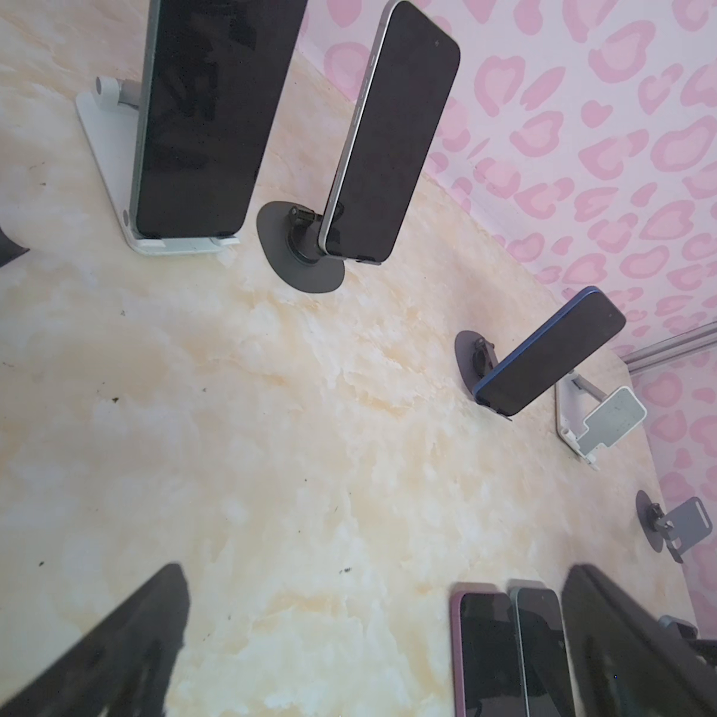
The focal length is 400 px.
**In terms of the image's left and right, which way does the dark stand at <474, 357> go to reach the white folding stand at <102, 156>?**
Left

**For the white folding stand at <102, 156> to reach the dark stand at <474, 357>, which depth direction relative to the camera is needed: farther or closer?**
Farther

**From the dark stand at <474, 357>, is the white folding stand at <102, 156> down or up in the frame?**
Up

